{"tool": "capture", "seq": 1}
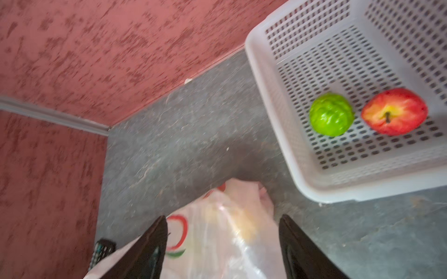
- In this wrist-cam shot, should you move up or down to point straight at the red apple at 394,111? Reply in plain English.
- Needs to go up.
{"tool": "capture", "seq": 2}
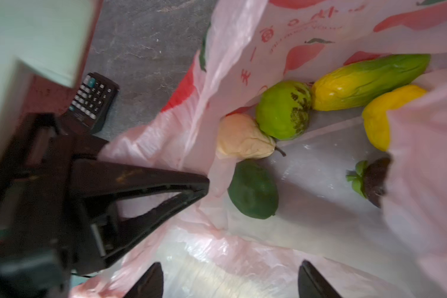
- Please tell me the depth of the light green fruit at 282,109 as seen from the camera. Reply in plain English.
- I'd estimate 24.5 centimeters.
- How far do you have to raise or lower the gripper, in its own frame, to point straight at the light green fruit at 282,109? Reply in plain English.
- Around 2.9 centimeters up, I think.
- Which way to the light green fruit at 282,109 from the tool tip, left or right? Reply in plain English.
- Pretty sure it's right.
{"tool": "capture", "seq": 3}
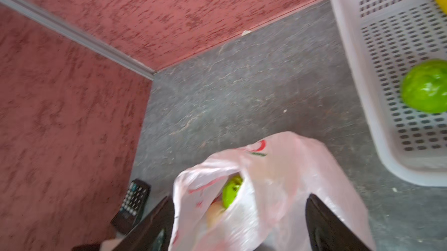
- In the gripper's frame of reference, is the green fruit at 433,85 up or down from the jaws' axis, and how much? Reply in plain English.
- Approximately 1.0 centimeters up.
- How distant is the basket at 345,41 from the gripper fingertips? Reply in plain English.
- It measures 30.6 centimeters.
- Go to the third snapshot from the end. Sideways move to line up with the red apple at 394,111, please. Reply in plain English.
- It's 26.0 centimeters right.
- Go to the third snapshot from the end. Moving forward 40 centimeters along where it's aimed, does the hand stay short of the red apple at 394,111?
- No.
